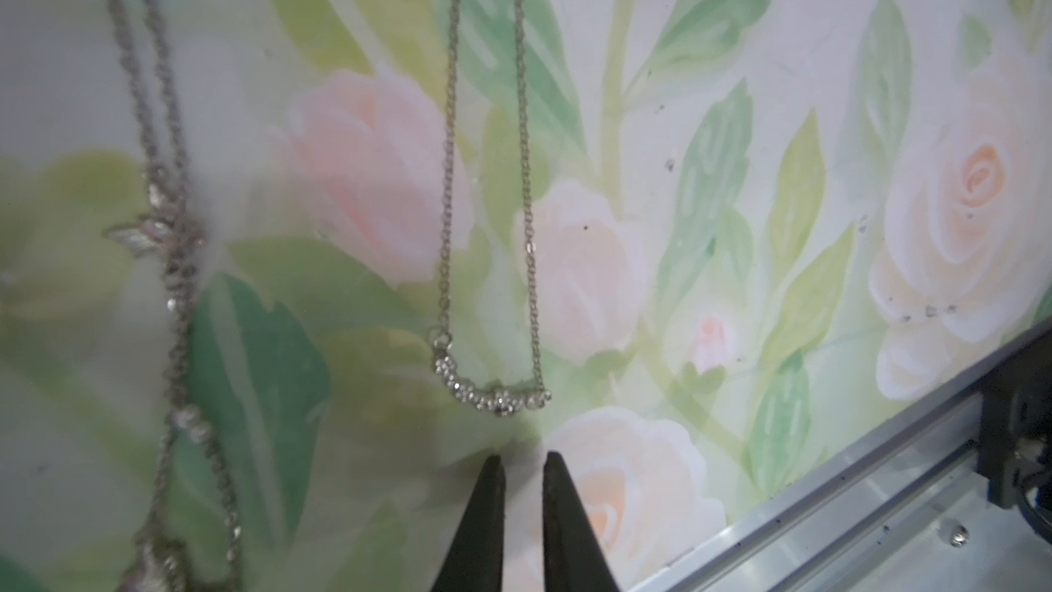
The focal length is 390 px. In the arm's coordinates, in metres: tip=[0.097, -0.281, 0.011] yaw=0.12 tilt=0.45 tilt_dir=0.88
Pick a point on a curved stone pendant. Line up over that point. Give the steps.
Curved stone pendant: pixel (494, 394)
Spot straight below the gripper: (521, 465)
Gap right in the picture ≈ -0.007 m
Gap up in the picture ≈ 0.020 m
Picture right, in the arm's axes = (cos(yaw), sin(yaw)) = (cos(0.12), sin(0.12)) = (0.993, 0.120)
Picture up, in the arm's axes = (-sin(yaw), cos(yaw)) = (-0.120, 0.993)
Move = gap right × picture right + gap up × picture up = -0.007 × (0.993, 0.120) + 0.020 × (-0.120, 0.993) = (-0.009, 0.019) m
New position = tip + move = (0.097, -0.281) + (-0.009, 0.019) = (0.088, -0.262) m
Distance to move = √((-0.009)² + 0.019²) = 0.021 m
Lined up already (within 0.02 m)? 0.021 ≥ 0.02, so no
